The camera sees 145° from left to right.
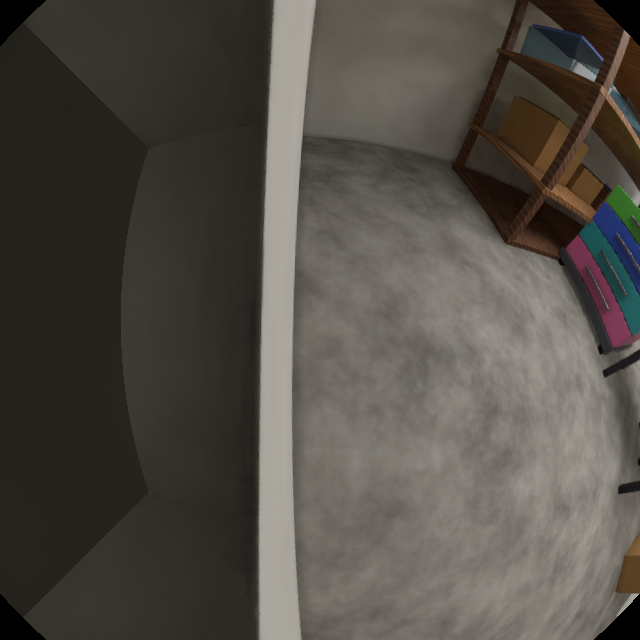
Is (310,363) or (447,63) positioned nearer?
(310,363)

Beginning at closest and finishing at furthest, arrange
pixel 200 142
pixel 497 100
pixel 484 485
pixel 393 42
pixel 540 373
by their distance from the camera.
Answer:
pixel 200 142 < pixel 484 485 < pixel 540 373 < pixel 393 42 < pixel 497 100

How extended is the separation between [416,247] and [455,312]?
1.307ft

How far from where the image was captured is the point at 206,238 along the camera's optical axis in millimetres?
256

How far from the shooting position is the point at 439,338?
0.953 meters

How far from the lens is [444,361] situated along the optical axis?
90.4cm

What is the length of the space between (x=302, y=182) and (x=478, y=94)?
1891 mm

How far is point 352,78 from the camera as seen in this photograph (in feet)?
4.415

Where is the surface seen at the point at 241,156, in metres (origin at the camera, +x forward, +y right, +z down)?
(0.356, -0.134, -0.278)

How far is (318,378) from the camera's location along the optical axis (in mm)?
829

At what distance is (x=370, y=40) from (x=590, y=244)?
227.5 centimetres

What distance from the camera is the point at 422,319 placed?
98.9 centimetres

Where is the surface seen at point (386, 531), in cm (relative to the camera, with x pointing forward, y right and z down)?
(58.8, 21.1, 67.1)

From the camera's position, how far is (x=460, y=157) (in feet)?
5.656

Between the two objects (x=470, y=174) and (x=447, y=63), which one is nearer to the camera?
(x=447, y=63)

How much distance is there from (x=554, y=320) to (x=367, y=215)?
1.350 metres

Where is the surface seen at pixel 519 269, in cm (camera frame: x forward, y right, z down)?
(127.4, 130.0, -32.9)

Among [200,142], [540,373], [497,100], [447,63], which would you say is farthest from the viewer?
[497,100]

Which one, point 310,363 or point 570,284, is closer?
point 310,363

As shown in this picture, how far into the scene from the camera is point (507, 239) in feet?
4.443

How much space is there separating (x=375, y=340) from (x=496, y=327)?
2.143 ft

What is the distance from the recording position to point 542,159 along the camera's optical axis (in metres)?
1.041

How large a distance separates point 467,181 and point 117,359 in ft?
8.019
